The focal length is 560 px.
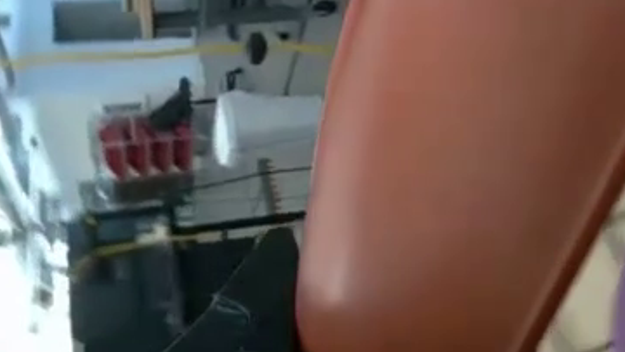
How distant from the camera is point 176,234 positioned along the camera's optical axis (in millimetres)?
2879

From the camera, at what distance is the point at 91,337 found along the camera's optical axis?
2.66m

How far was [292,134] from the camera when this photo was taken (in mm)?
3336

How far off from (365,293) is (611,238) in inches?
15.43

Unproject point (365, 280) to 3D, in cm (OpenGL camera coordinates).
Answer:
(0.6, -1.2, -6.3)

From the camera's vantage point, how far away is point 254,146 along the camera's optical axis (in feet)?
10.77

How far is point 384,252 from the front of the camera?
0.06 m

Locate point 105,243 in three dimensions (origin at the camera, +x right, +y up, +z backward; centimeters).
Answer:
(-102.7, -33.4, -273.0)

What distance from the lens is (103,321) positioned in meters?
2.69

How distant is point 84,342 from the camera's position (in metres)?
2.65

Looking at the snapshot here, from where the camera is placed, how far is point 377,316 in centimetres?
6.2

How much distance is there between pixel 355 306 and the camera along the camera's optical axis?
6.4cm

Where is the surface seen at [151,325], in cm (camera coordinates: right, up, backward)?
(-79.8, -73.9, -276.2)
